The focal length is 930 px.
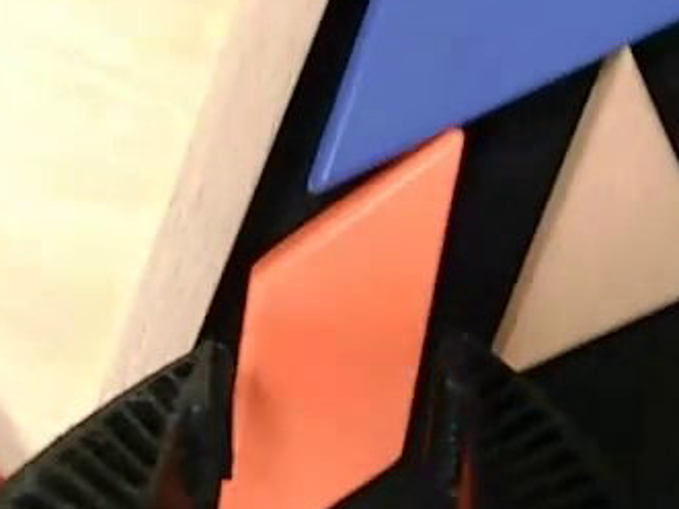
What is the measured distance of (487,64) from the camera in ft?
0.41

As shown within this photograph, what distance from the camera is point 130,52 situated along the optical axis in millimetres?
124

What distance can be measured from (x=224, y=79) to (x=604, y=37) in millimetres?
50

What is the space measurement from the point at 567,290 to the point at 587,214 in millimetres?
11

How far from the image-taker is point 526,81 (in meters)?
0.12

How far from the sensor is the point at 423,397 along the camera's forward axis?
143 millimetres

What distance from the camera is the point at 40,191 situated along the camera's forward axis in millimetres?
129

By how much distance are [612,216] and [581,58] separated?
0.074ft

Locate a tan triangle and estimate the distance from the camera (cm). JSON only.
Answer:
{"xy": [612, 216], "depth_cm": 13.2}

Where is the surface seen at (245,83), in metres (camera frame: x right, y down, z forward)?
(-0.013, -0.023, 0.123)

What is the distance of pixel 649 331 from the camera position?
0.14 metres

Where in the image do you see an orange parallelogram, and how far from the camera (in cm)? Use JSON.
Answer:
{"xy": [335, 288], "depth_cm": 13.0}

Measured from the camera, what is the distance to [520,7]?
4.79 inches

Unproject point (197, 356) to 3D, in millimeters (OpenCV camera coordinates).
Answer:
(-19, 13, 121)

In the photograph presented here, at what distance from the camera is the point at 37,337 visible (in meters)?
0.13
